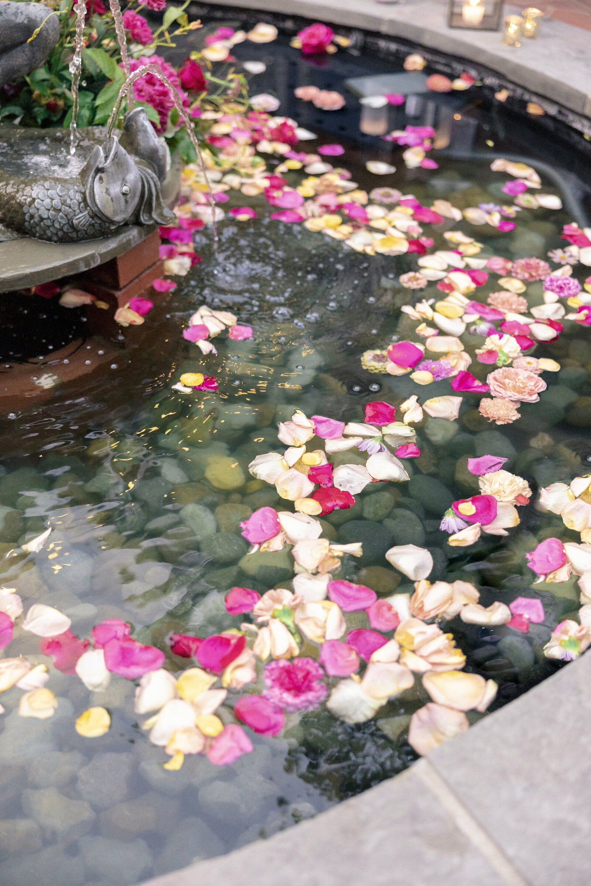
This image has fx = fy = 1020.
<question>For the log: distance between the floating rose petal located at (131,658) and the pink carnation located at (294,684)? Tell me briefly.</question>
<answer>Around 15.0 cm.</answer>
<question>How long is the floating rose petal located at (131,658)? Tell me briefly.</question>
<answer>Best guess, 5.4 cm.</answer>
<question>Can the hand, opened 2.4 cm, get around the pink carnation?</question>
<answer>no</answer>
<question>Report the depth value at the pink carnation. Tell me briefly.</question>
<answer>That's 91.0 cm.</answer>
